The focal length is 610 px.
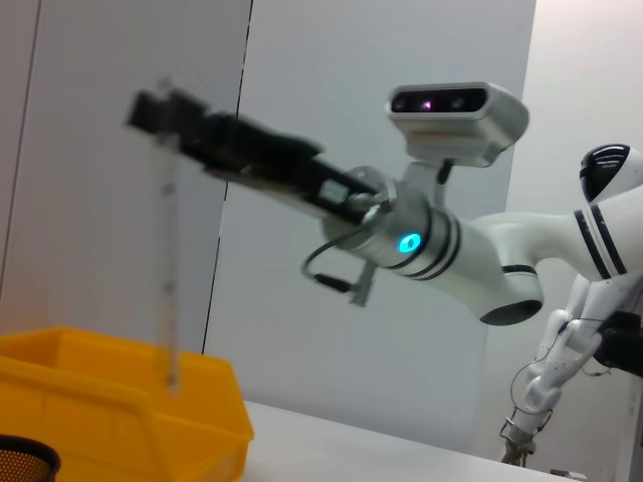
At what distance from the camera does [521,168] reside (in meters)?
2.394

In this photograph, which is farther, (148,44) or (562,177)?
(562,177)

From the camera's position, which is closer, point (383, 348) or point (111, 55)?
point (111, 55)

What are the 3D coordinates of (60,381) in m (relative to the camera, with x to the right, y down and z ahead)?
(-0.185, 0.100, 0.451)

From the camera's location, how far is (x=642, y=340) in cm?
176.3

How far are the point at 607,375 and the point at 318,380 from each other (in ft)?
6.159

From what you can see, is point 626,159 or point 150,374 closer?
point 150,374

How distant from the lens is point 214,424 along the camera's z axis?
55.5 centimetres

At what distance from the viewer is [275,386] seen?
0.885 metres

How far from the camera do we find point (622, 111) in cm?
230.8

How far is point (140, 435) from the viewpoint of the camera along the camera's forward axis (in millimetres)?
433

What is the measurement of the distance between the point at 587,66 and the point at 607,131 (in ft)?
0.838

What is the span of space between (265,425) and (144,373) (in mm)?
244

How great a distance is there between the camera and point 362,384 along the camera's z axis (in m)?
0.853

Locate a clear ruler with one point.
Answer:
(167, 251)

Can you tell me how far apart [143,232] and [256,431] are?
10.87 inches

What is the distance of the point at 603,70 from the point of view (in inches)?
91.36

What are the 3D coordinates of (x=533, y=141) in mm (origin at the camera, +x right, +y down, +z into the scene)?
(845, -398, 2381)
